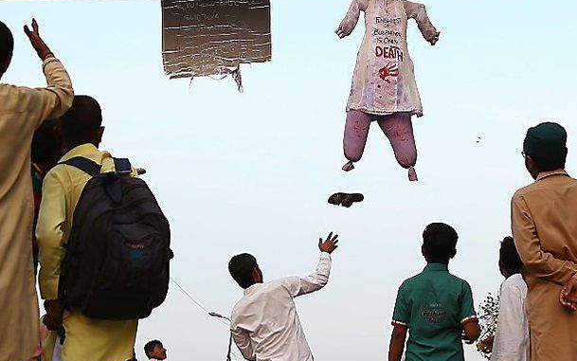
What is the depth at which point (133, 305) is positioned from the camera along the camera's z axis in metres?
5.06

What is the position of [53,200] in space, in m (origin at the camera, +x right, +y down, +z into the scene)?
(-1.19, 0.10, 5.13)

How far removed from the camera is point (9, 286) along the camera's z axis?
456cm

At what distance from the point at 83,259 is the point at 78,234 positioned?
134 mm

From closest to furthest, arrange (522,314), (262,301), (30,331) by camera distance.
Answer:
(30,331) < (522,314) < (262,301)

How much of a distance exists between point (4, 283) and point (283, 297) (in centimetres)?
356

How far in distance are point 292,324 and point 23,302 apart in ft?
11.5

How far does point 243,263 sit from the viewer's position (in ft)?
26.5

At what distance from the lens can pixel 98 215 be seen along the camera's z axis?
16.6ft

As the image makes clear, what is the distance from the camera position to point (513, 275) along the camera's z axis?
22.4 ft

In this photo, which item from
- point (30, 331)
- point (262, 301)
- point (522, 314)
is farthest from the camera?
point (262, 301)

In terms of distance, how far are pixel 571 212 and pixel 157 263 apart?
87.8 inches

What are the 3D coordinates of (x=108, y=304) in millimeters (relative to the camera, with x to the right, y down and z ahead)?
(-892, 618, 4998)

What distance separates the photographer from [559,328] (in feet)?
16.9

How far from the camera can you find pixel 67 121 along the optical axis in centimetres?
558

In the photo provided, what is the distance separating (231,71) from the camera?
27.1 feet

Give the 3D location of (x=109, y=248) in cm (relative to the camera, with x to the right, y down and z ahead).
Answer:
(-89, 34, 501)

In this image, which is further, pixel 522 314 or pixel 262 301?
pixel 262 301

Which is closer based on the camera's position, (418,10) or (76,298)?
(76,298)

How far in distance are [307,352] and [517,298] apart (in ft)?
6.84

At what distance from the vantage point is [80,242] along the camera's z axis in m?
5.04

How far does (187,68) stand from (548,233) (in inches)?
155
